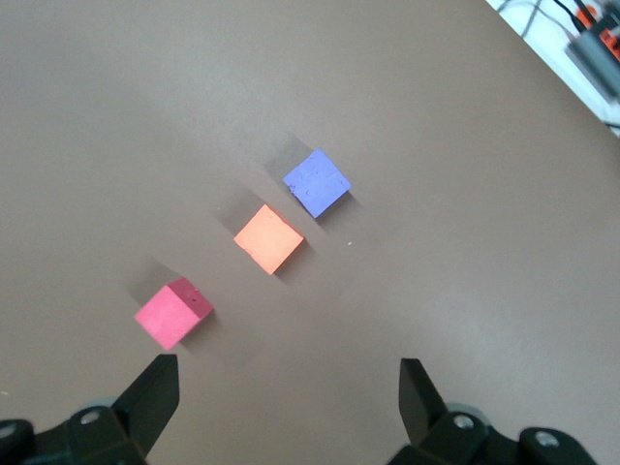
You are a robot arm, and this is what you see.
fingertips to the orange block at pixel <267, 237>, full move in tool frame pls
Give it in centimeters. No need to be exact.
left: 4 cm; up: 4 cm; forward: 29 cm
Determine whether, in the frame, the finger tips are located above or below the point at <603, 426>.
above
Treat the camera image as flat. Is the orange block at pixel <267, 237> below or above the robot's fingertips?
above
